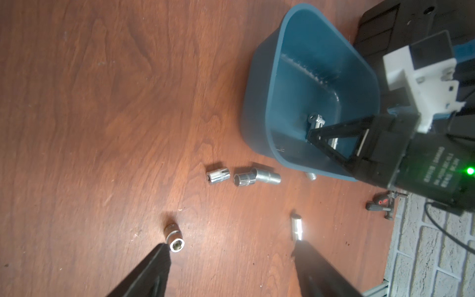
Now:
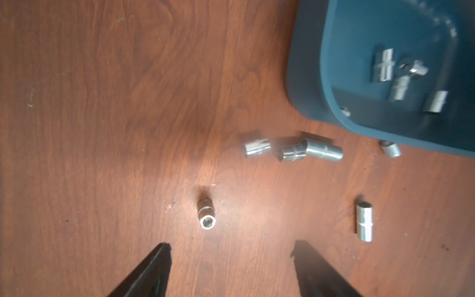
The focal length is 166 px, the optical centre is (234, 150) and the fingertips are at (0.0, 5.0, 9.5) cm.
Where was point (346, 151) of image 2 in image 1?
[283, 177]
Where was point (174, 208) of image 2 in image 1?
[140, 236]
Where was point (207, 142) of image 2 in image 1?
[176, 172]
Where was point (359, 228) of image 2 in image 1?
[294, 236]
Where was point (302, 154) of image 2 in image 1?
[253, 179]
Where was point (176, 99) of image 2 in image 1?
[149, 134]
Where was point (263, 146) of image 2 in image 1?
[224, 174]
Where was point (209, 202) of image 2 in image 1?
[176, 226]
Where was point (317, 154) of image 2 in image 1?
[263, 180]
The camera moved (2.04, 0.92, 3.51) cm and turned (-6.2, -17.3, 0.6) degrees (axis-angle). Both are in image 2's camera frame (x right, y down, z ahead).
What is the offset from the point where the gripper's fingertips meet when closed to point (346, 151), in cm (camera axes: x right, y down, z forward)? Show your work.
Match in image 1: (283, 177)
Lens distortion: small
Corrected for the turn = (283, 177) rotated by (6.2, 17.3, -0.6) degrees = (344, 160)
Disparity in y = 160 - 151 = 9 px, too small to triangulate
Depth ≈ 20.7 cm
Right of the camera = (x - centre x) * depth / focal length = (346 - 234) * 20.7 / 166 = 14.0 cm
Down from the camera = (y - centre y) * depth / focal length = (151 - 150) * 20.7 / 166 = 0.1 cm
Offset = (right, down, depth) - fingertips = (14.0, 0.1, 20.7) - (0.0, 5.0, 9.5) = (14.0, -4.9, 11.2) cm
Between the fingers? no
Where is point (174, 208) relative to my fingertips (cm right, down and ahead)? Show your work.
Match in image 1: (140, 236)
Lens distortion: small
Corrected for the turn = (140, 236) rotated by (6.2, 17.3, -0.6) degrees = (201, 207)
Disparity in x = 201 - 174 = 27 px
Pixels from centre = 201 - 234 = -33 px
Depth = (focal length * move right - pixels from centre * move ahead) / disparity = (166 * 2.04 - (-33) * 3.51) / 27 = (338.64 - (-115.83)) / 27 = 454.47 / 27 = 16.8 cm
Right of the camera ≈ -6.1 cm
Down from the camera ≈ 5.5 cm
Offset = (right, down, depth) - fingertips = (-6.1, 5.5, 16.8) - (0.0, 5.0, 9.5) = (-6.1, 0.5, 7.3) cm
Between the fingers? no
